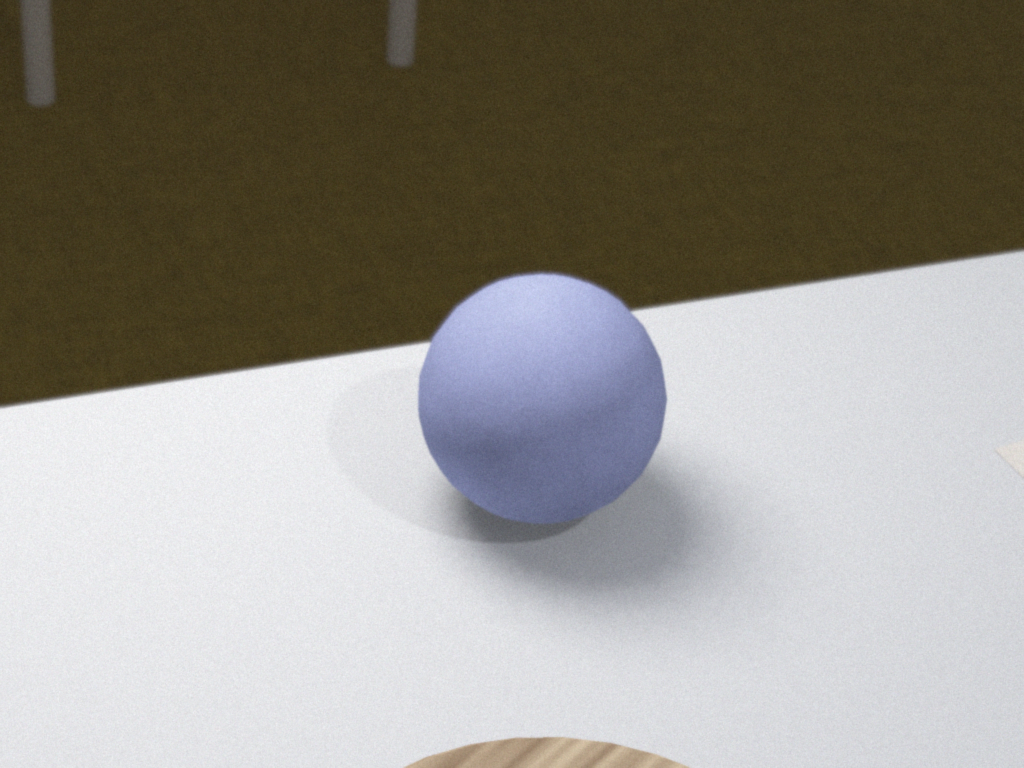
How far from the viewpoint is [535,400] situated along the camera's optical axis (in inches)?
19.28

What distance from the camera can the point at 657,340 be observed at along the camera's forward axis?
587mm

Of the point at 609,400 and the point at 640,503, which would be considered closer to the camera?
the point at 609,400

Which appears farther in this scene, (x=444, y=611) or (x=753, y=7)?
(x=753, y=7)

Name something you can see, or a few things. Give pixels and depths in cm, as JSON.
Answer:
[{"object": "ball", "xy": [542, 398], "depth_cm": 49.0}]

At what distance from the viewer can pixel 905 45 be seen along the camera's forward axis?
252.4 cm

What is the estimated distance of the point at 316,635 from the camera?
0.49 m

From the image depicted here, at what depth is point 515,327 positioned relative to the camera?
49.5 centimetres

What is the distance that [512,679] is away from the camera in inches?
19.16

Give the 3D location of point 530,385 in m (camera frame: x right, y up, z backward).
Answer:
(0.004, 0.000, -0.490)

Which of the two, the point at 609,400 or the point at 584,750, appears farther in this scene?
the point at 609,400

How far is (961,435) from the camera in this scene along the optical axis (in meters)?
0.57

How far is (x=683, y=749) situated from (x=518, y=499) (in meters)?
0.07

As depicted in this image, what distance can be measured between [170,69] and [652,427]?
192.5 cm

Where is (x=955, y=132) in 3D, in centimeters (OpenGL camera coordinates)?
(46.5, 26.4, -238.3)

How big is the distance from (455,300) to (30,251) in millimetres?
393

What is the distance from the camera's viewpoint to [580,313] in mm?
498

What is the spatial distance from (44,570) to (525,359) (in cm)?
11.6
